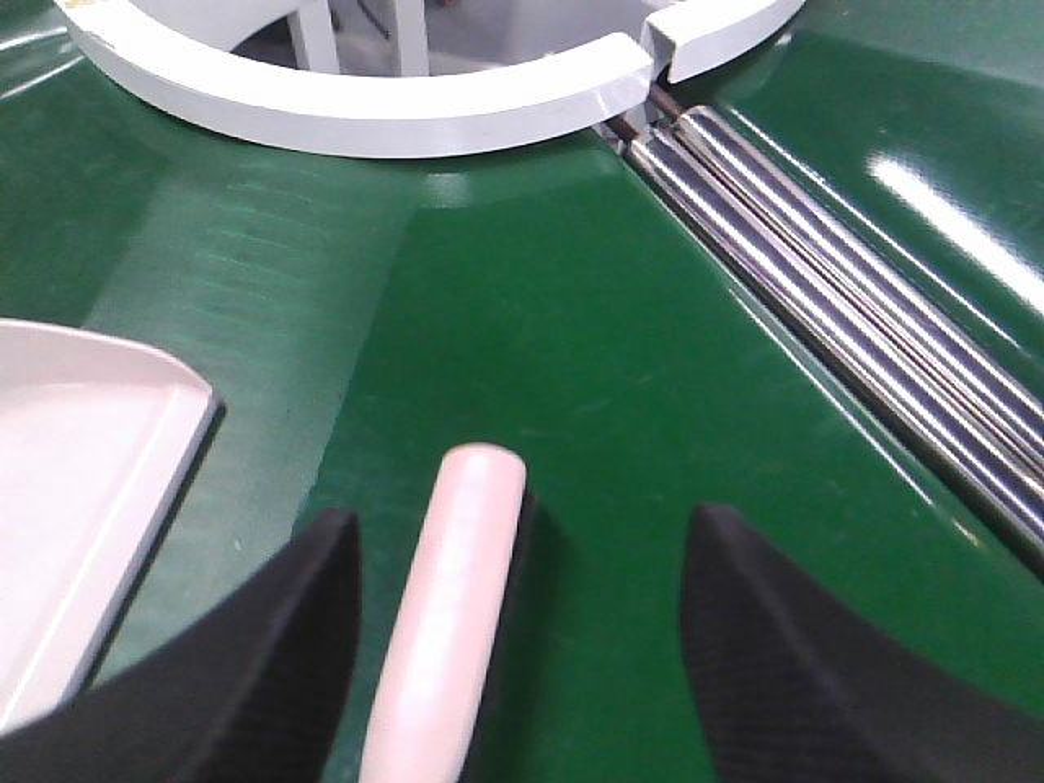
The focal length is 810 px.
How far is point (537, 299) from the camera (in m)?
0.466
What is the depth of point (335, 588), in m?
0.103
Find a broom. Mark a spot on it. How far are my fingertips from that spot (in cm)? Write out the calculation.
Where the fingertips would meet: at (523, 565), depth ≈ 12.0 cm
Broom: at (447, 619), depth ≈ 30.6 cm
Forward = object depth − fingertip depth = 30.6 − 12.0 = 18.6 cm
Right of the fingertips ≈ -2.8 cm
Down from the fingertips ≈ 6.7 cm
Straight-line distance = √(forward² + right² + down²) = √(18.6² + (-2.8)² + 6.7²) = 20.0 cm
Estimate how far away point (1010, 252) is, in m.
0.498
